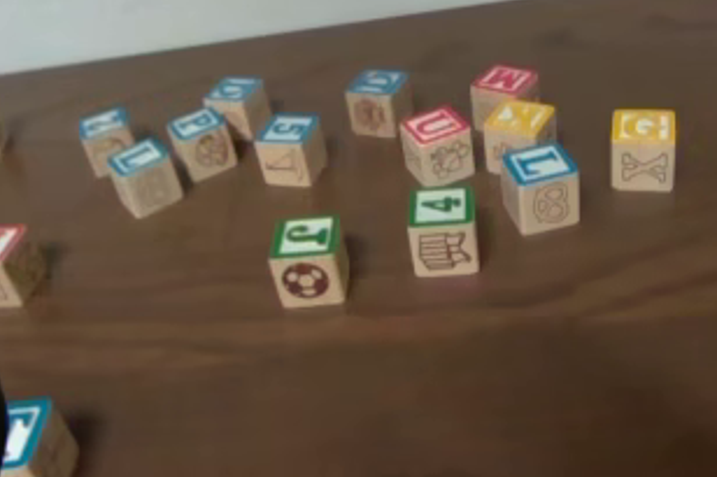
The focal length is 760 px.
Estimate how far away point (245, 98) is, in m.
0.48
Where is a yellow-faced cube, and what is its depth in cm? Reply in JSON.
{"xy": [643, 129], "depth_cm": 38.2}
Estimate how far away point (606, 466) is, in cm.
26.0
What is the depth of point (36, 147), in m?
0.53
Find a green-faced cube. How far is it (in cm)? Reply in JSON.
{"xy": [441, 208], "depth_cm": 34.9}
